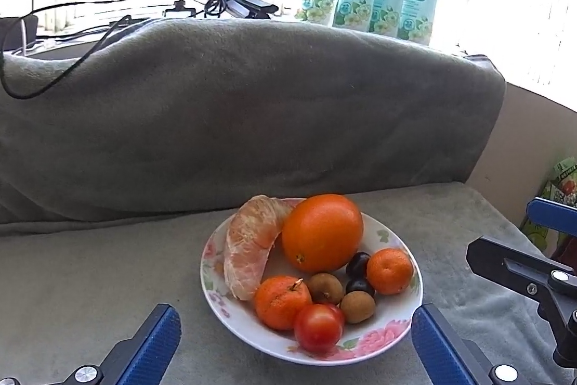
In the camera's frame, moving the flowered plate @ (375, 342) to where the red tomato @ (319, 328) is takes 4.0 centimeters left, 1.6 centimeters up and 0.9 centimeters back.
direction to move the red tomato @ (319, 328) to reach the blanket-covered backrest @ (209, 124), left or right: left
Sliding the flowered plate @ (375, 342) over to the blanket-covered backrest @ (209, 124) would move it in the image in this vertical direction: up.
